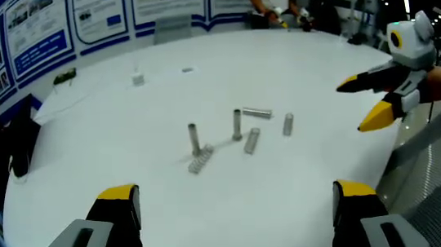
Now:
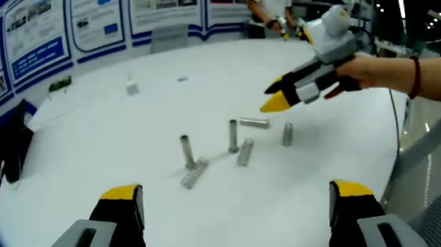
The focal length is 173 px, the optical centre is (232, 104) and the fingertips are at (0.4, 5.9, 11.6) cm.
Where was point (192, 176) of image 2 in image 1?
[198, 163]
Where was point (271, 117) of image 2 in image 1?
[273, 108]
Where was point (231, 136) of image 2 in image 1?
[235, 124]
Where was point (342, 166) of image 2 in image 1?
[341, 156]
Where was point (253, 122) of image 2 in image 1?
[256, 112]
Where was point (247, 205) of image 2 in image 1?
[250, 190]
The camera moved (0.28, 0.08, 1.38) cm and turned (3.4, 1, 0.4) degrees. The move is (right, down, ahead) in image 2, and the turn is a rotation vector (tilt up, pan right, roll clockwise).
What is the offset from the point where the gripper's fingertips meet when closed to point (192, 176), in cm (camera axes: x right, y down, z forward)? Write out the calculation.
In image 1: (198, 163)
Lens distortion: small
With the camera's turn undone = (198, 163) rotated by (-3.4, -1, -0.4) degrees = (195, 175)
Shift in x = 195 - 192 = 3 px, too small to triangulate
Depth by eye ~ 22.5 cm
Right of the camera ~ -5.7 cm
Down from the camera ~ 10.3 cm
From the fingertips = (right, down, depth) - fingertips = (-5.7, 10.3, 22.5) - (0.4, 5.9, 11.6) = (-6.1, 4.4, 10.9) cm
Would closing now pinch that exact spot? no
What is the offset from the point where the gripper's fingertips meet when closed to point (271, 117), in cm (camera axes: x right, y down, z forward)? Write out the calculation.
In image 1: (273, 108)
Lens distortion: small
With the camera's turn undone = (273, 108) rotated by (-3.4, -1, -0.4) degrees = (270, 118)
Shift in x = 270 - 271 = -1 px, too small to triangulate
Depth by eye ~ 35.9 cm
Right of the camera = (x - centre x) * depth / focal length = (271 - 232) * 35.9 / 173 = 8.1 cm
Down from the camera = (y - centre y) * depth / focal length = (117 - 104) * 35.9 / 173 = 2.7 cm
From the fingertips = (right, down, depth) - fingertips = (8.1, 2.7, 35.9) - (0.4, 5.9, 11.6) = (7.7, -3.2, 24.3) cm
Would closing now pinch that exact spot? no
